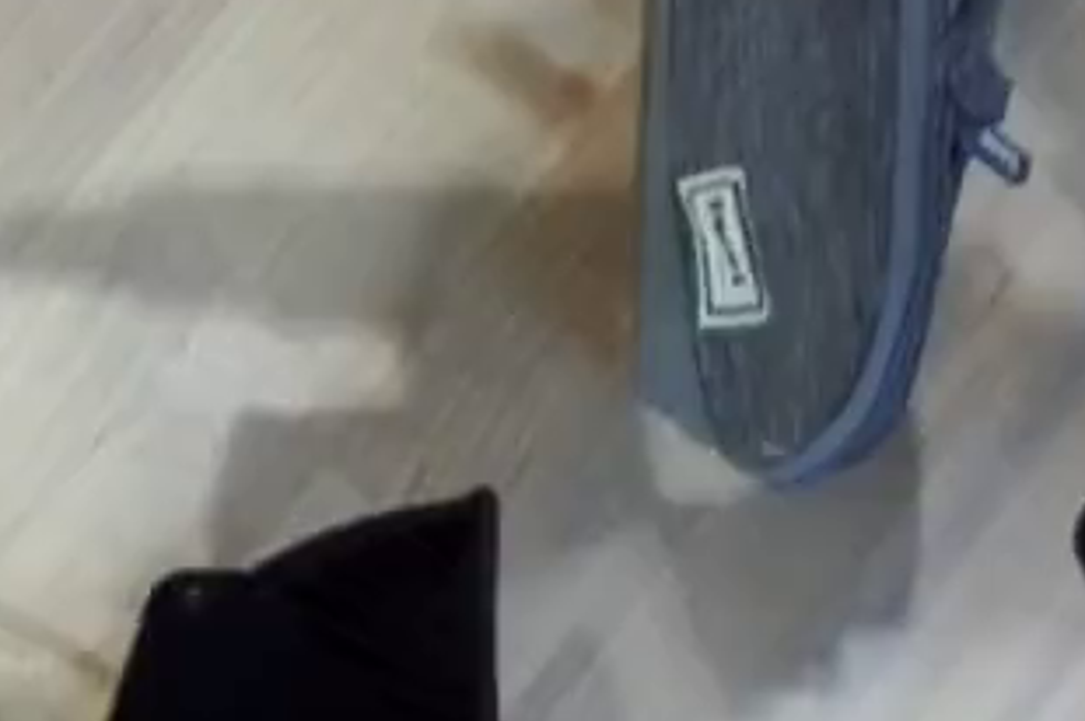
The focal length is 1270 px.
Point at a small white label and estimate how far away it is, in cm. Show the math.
Location: (712, 190)
Opposite edges: (711, 169), (735, 328)
Span in the image = sqrt((735 - 711)^2 + (328 - 169)^2) = 161 px
Physical span: about 3.8 cm
Depth = focal length * physical span / span in the image = 1270 * 3.8 / 161 = 30.0 cm
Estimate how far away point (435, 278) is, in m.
0.336
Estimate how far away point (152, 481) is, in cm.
32.8
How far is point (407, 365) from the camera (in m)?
0.336
